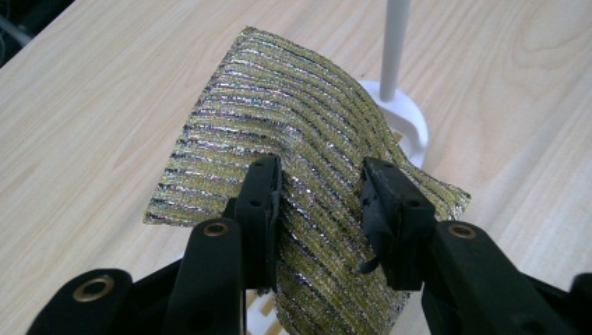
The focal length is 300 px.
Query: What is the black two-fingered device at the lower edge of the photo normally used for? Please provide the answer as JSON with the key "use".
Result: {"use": "grasping and holding objects"}
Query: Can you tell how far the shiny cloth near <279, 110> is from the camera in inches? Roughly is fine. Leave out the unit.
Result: 4
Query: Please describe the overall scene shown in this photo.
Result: A black two-fingered gripper is positioned at a piece of glittery, striped gold and silver fabric. The fabric partly covers a white object with an upright rod, and beneath them is a surface with a light wood grain.
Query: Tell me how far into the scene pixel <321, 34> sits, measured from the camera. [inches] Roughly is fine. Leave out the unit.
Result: 8
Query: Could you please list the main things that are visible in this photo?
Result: The photo shows a black gripper, a shimmering striped cloth, a white object with an upright rod, and a light wood-grain surface.
